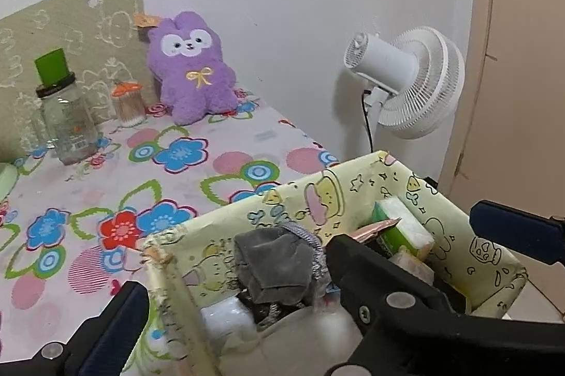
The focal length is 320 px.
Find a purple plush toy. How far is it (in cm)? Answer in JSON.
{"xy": [185, 51], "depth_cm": 48.6}
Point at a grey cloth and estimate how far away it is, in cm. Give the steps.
Location: (274, 261)
Endpoints: (236, 265), (314, 265)
Apparent span = 314 − 236 = 78 px
True span ≈ 4.8 cm
Depth = focal length × true span / apparent span = 320 × 4.8 / 78 = 19.7 cm
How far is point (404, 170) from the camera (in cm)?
22.3
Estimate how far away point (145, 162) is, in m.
0.436
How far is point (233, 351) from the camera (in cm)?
17.5
